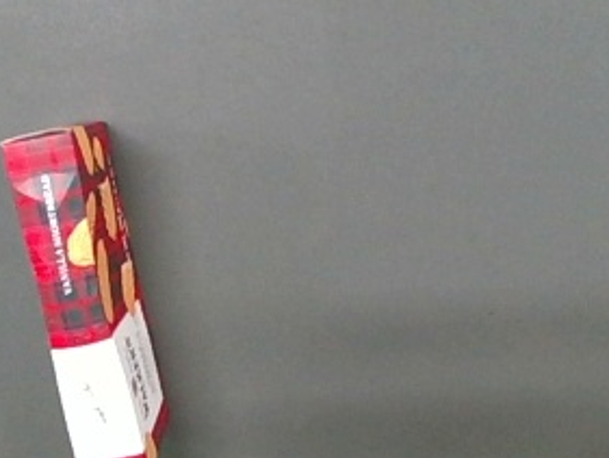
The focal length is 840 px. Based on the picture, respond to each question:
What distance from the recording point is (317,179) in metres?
0.573

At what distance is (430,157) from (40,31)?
27.2 centimetres

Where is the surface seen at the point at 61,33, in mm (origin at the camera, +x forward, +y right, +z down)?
(544, -160, -128)

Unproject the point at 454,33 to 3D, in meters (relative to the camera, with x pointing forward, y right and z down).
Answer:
(0.564, 0.097, -0.127)

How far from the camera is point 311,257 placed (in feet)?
1.907

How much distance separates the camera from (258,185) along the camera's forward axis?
570 mm

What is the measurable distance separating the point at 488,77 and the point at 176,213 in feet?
0.744

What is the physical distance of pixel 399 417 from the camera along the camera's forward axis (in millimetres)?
605

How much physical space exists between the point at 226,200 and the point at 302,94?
8.7 centimetres

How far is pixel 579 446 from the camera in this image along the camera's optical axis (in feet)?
2.029

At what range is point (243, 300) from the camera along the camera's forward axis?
22.95 inches

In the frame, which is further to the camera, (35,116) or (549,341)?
(549,341)

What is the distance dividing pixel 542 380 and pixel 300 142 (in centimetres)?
24.2

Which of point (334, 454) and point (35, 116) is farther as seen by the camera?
point (334, 454)

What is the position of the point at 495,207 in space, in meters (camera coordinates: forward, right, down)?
(0.585, 0.128, -0.014)

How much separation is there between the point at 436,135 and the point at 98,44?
0.762ft

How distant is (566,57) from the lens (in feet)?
1.877

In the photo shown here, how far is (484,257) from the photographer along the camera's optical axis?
0.590 meters

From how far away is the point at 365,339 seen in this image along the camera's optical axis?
1.948 ft

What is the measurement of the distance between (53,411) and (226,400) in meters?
0.125
